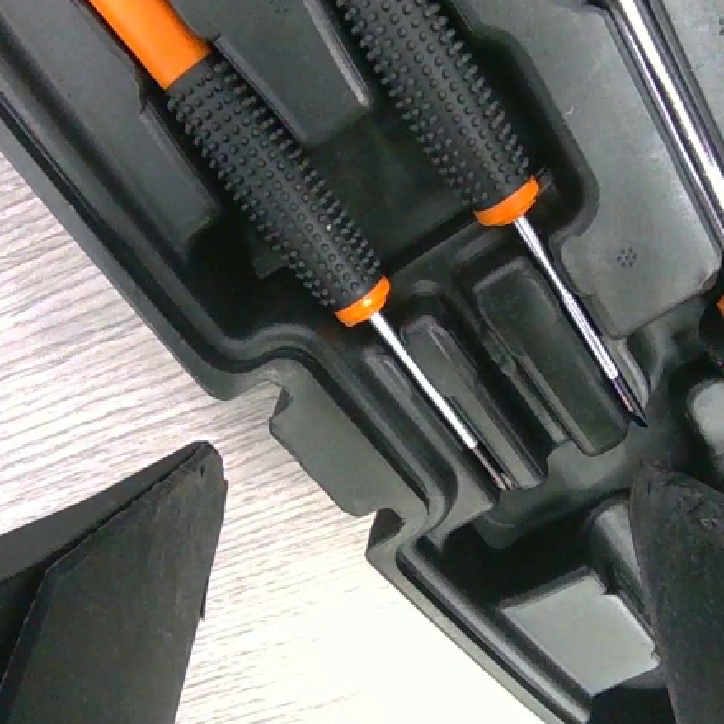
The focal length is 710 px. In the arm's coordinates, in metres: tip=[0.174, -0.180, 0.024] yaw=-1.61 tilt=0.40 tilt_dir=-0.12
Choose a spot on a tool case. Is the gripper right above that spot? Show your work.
Tool case: pixel (510, 563)
Spot straight below the gripper: (425, 472)
Gap right in the picture ≈ 0.018 m
Gap up in the picture ≈ -0.022 m
Picture right, in the arm's axes = (cos(yaw), sin(yaw)) = (cos(-1.61), sin(-1.61)) = (-0.039, -0.999)
Picture up, in the arm's axes = (-sin(yaw), cos(yaw)) = (0.999, -0.039)
Move = gap right × picture right + gap up × picture up = 0.018 × (-0.039, -0.999) + (-0.022) × (0.999, -0.039) = (-0.023, -0.017) m
Target = tip + move = (0.174, -0.180) + (-0.023, -0.017) = (0.151, -0.197) m
Distance to move = √((-0.023)² + (-0.017)²) = 0.029 m
Lined up (within 0.02 m)? 0.029 ≥ 0.02, so no
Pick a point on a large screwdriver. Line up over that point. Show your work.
Large screwdriver: pixel (238, 134)
Spot straight below the gripper: (425, 472)
Gap right in the picture ≈ -0.026 m
Gap up in the picture ≈ 0.070 m
Picture right, in the arm's axes = (cos(yaw), sin(yaw)) = (cos(-1.61), sin(-1.61)) = (-0.039, -0.999)
Picture up, in the arm's axes = (-sin(yaw), cos(yaw)) = (0.999, -0.039)
Move = gap right × picture right + gap up × picture up = -0.026 × (-0.039, -0.999) + 0.070 × (0.999, -0.039) = (0.071, 0.023) m
Target = tip + move = (0.174, -0.180) + (0.071, 0.023) = (0.245, -0.157) m
Distance to move = √(0.071² + 0.023²) = 0.075 m
Already lined up (within 0.02 m)? 0.075 ≥ 0.02, so no
